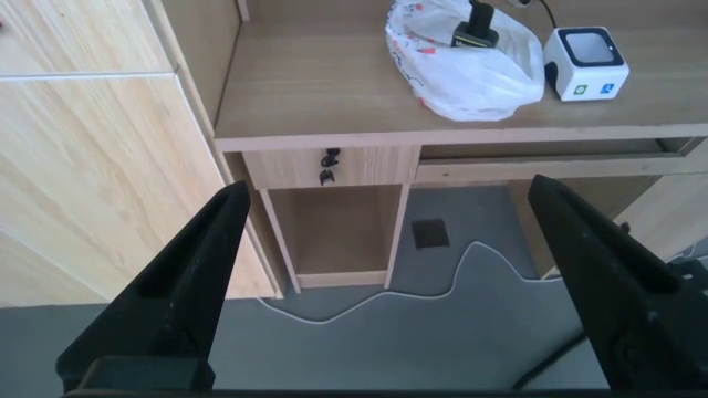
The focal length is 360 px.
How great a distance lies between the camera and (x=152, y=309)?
78 millimetres

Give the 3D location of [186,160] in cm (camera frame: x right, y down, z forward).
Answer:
(-26.5, -7.3, 57.5)

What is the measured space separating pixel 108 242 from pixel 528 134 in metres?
0.82

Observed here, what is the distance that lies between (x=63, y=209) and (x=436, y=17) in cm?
76.7

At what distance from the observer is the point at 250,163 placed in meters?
0.60

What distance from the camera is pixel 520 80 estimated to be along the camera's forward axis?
52.5cm

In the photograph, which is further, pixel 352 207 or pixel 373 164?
pixel 352 207

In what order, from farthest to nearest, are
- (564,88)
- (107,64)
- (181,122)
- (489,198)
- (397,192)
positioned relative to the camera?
(489,198), (397,192), (564,88), (181,122), (107,64)

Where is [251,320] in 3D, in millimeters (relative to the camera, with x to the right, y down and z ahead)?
(-300, 329, 1068)

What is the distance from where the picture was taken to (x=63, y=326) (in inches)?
40.84

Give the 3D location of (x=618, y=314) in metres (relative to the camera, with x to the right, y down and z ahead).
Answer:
(0.062, 0.025, 0.086)

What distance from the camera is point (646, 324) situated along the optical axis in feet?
0.25

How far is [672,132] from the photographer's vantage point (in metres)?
0.60

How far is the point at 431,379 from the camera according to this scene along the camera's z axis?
100.5 centimetres

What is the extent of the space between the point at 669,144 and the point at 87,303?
1.48m

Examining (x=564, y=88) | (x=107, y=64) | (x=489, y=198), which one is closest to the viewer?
(x=107, y=64)

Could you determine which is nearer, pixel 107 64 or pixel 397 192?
pixel 107 64

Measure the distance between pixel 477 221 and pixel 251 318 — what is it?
0.80 m

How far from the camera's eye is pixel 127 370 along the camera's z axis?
0.215 feet

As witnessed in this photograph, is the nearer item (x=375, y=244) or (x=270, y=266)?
(x=270, y=266)

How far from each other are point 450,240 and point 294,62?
0.81 m

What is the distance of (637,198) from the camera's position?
77.4 cm

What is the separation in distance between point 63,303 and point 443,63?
43.93 inches
